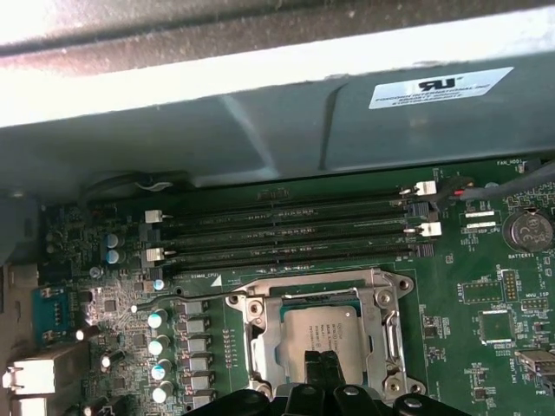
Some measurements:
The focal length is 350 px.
Input: Estimate the camera's range to the cpu cover @ (386,338). (Unit: centimeters) Roughly is fine. Just the number.
Output: 18
Input: The cpu cover @ (386,338) and pixel (395,48): distance in centimeters? Roughly is fine. Just the number.
Output: 17
Input: Camera distance of the green motherboard @ (486,294) in centimeters? Roughly is fine. Just the number.
Output: 18
Input: Answer this for the image: pixel (192,126) closer to the camera than the coin battery @ (527,230)?
Output: Yes
Input: What's the distance between pixel (393,132) and pixel (192,126) in centimeters? Roughly is fine. Just the number.
Output: 7
Input: I'd like to know the distance between pixel (205,239) and the green motherboard @ (486,294). (Unit: centimeters) Roughly is fine. Just the number.
Output: 16
Input: Can you see whether pixel (205,239) or pixel (395,48) is farther from the camera?
Output: pixel (205,239)
Input: What's the range from the camera to pixel (155,204) in centimeters? Roughly is fine. Just the number.
Output: 20
